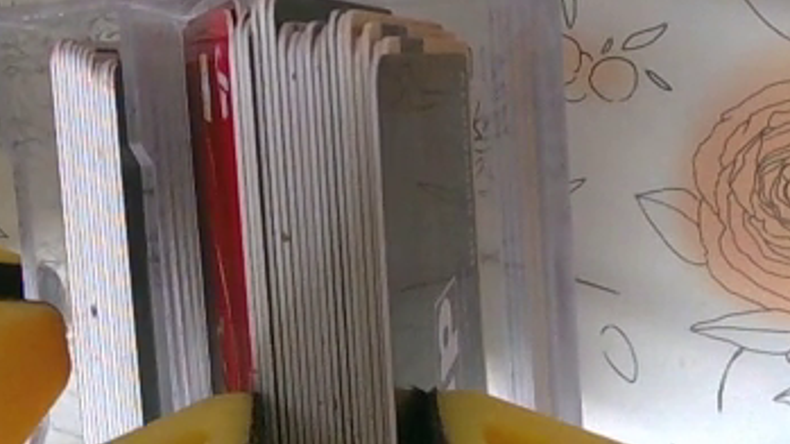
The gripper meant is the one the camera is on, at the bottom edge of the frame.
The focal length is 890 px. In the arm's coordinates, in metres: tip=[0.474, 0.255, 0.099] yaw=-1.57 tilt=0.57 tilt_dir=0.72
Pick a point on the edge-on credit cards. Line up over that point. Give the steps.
Edge-on credit cards: at (318, 214)
Spot straight below the gripper: (346, 436)
Offset right in the image ≈ 0.000 m
Offset up in the image ≈ 0.025 m
Image right, in the arm's axes = (cos(yaw), sin(yaw)) = (cos(-1.57), sin(-1.57)) = (0.001, -1.000)
Image up, in the arm's axes = (-sin(yaw), cos(yaw)) = (1.000, 0.001)
Move = offset right * image right + offset up * image up = 0.000 * (0.001, -1.000) + 0.025 * (1.000, 0.001) = (0.025, 0.000) m
Goal = tip + move = (0.474, 0.255) + (0.025, 0.000) = (0.499, 0.255) m
Length of the move = sqrt(0.025^2 + 0.000^2) = 0.025 m
Already lined up (within 0.02 m)? 0.025 >= 0.02, so no
